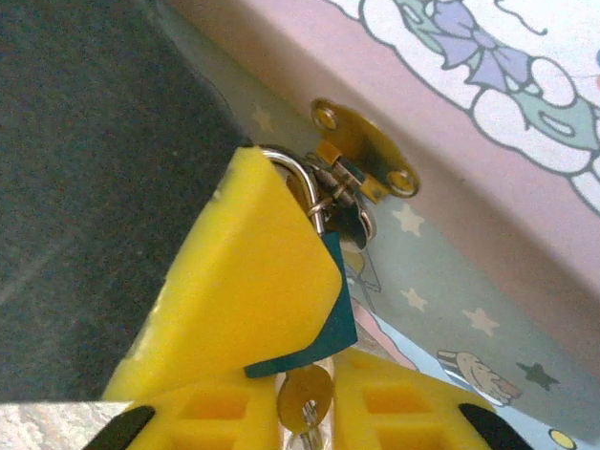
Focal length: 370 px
Operator: Which is farther out, the surface at [111, 425] or the key at [303, 395]?
Robot: key at [303, 395]
Operator: Which is farther out, the surface at [62, 96] or the padlock at [343, 325]?
Robot: padlock at [343, 325]
Operator: Checking: how far is the brass hasp at [368, 153] from my camera right now? [centimetres]
Robot: 7.1
Operator: how much further back is the silver shackle at [289, 167] compared to the surface at [183, 418]
[centimetres]
Robot: 2.0
Operator: How far does the camera sit from the surface at [315, 423]? [centimetres]
Robot: 8.1
Operator: Distance of the surface at [288, 87] from camera < 12cm? (Y/N)
Robot: Y
Operator: At what distance from the camera does the surface at [17, 392] appear? [centimetres]
Robot: 4.0
Operator: What is the depth value of the surface at [347, 366]? [centimetres]
Robot: 7.9
